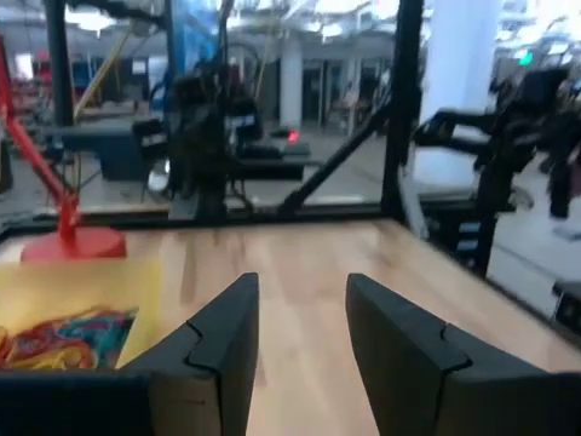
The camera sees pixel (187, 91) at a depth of 53 cm.
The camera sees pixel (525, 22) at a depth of 310 cm.
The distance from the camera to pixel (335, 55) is 319 cm.
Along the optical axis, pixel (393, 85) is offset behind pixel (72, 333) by 36 cm.
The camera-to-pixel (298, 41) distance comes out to 312 cm.
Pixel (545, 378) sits 4 cm from the camera.
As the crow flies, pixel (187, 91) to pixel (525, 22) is 349 cm.
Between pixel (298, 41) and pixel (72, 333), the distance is 318 cm.
